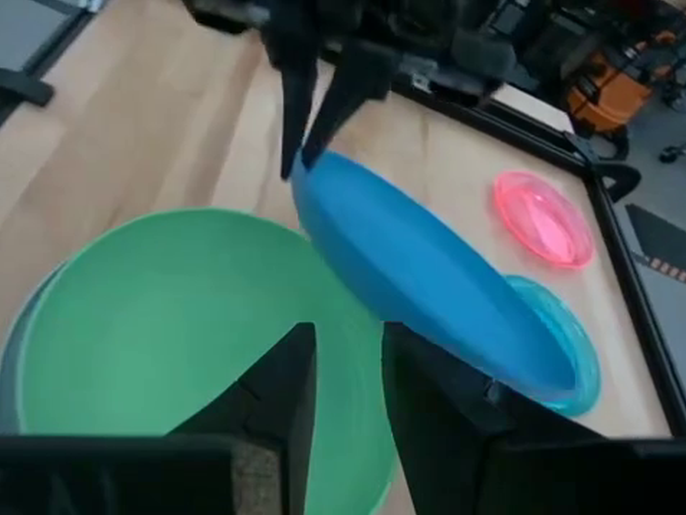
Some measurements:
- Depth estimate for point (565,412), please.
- About 46.4 centimetres
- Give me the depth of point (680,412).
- About 53.3 centimetres
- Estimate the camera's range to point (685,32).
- About 288.5 centimetres
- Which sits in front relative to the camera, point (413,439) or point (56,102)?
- Point (413,439)
